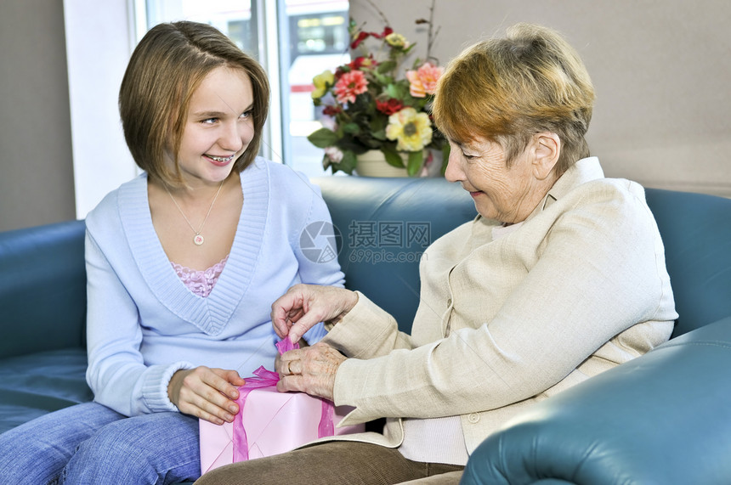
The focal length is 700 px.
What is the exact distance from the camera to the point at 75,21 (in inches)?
122

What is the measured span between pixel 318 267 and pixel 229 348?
10.4 inches

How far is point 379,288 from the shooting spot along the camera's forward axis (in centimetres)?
168

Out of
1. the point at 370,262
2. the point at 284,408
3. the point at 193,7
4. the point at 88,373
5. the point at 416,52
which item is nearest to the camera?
the point at 284,408

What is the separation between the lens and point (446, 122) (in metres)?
1.15

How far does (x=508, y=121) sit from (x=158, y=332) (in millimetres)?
865

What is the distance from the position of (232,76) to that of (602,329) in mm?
891

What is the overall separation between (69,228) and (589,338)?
157 centimetres

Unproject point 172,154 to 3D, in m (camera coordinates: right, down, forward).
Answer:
(-0.40, -0.18, 1.46)

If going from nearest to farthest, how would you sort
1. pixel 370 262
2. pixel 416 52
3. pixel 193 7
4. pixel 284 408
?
pixel 284 408 < pixel 370 262 < pixel 416 52 < pixel 193 7

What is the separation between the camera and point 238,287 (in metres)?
1.45

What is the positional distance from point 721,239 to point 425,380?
61 centimetres

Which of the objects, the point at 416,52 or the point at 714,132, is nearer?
the point at 714,132

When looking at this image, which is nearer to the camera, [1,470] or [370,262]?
[1,470]

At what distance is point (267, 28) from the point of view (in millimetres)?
2879

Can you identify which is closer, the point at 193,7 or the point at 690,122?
the point at 690,122

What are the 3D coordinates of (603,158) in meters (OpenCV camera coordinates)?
(0.59, -0.21, 1.76)

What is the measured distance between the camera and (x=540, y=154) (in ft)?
3.70

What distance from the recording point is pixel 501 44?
1126mm

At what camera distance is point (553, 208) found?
3.50 ft

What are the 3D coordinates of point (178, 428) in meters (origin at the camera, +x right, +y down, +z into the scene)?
(-0.33, 0.33, 1.25)

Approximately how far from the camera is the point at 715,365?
0.85 metres

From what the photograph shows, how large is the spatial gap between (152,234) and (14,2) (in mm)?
2523
